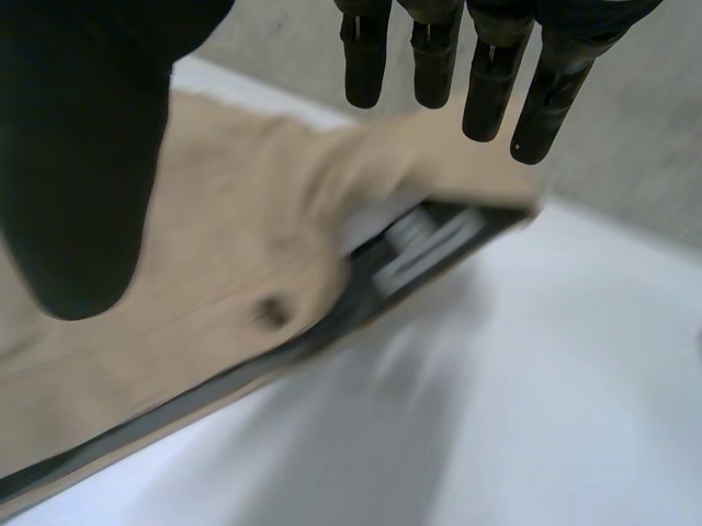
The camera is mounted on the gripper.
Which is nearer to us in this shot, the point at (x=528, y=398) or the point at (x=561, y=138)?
The point at (x=528, y=398).
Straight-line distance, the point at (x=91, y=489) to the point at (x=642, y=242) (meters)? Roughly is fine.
0.67 meters.
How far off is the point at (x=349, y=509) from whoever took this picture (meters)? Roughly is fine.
0.19 meters.
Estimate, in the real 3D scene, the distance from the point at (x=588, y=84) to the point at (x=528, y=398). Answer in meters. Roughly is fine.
0.48 meters.
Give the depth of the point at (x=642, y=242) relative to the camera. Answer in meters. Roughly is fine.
0.59 meters.
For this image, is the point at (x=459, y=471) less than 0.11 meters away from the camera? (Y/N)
N.
